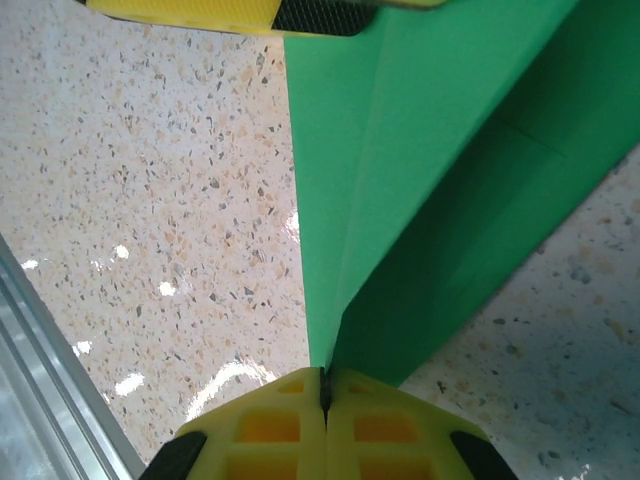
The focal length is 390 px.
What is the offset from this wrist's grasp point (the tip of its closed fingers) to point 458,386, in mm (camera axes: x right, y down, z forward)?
(32, 0, 1)

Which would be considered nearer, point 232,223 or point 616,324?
point 616,324

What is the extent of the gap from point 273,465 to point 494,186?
6.6 cm

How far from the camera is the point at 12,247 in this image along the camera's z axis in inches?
9.24

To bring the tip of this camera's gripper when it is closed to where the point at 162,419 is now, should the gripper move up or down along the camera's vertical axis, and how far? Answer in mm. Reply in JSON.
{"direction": "down", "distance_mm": 41}

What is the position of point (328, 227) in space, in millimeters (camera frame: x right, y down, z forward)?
(2, -5, 108)

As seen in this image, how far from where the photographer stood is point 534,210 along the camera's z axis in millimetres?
78

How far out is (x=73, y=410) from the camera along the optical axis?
0.214m

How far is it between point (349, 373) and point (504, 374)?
0.035m

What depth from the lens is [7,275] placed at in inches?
9.60

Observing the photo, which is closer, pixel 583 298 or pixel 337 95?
pixel 583 298

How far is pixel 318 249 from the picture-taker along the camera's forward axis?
0.111 m

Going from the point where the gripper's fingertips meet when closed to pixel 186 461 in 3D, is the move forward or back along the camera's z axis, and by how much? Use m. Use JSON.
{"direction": "back", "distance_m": 0.038}

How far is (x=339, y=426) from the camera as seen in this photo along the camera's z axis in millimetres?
64

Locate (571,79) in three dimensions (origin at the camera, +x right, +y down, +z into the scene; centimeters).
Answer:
(4.5, -3.0, 7.0)

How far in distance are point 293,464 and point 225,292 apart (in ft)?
0.280

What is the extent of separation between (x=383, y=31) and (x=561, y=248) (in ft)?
0.206

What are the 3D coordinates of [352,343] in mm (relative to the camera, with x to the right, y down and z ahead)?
(8, 25, 99)

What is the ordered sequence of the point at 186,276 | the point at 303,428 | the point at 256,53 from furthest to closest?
1. the point at 186,276
2. the point at 256,53
3. the point at 303,428

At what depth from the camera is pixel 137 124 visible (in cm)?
15.2

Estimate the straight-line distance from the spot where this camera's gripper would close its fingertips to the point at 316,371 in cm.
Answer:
1.0

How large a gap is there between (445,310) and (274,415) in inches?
1.78

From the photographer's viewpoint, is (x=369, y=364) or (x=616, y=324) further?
(x=369, y=364)

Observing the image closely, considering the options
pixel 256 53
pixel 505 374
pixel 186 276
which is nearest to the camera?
pixel 505 374

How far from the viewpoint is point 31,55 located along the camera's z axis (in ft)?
0.632

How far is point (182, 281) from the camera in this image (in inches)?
5.82

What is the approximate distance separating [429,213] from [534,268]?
2.5 centimetres
